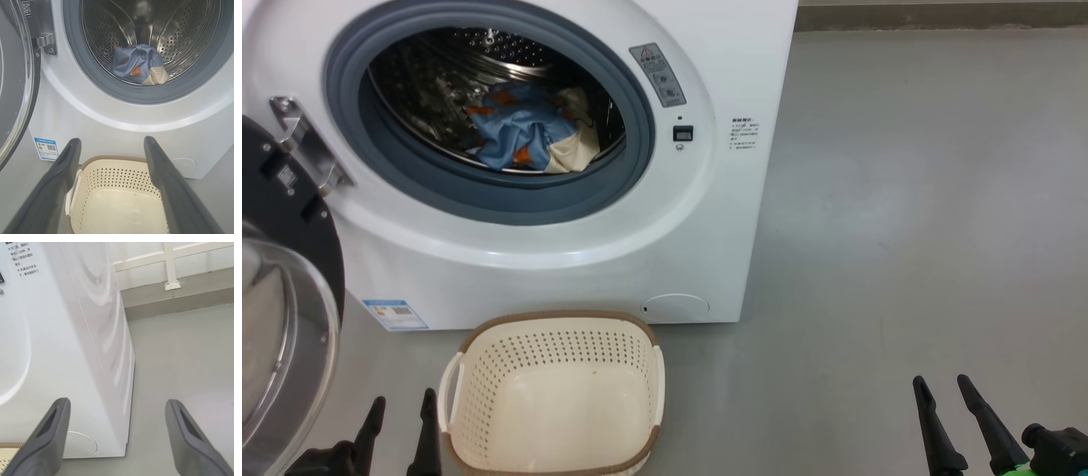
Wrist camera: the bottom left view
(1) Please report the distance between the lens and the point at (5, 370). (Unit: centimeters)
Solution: Approximately 42.4 cm.
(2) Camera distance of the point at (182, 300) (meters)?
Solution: About 1.022 m from the camera.
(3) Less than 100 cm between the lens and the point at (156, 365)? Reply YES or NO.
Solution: YES.
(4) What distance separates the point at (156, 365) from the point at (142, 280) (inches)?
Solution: ~20.1 in
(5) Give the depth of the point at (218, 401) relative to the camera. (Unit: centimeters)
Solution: About 61.0 cm from the camera.
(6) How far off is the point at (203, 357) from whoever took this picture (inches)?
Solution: Roughly 30.8 in from the viewpoint.
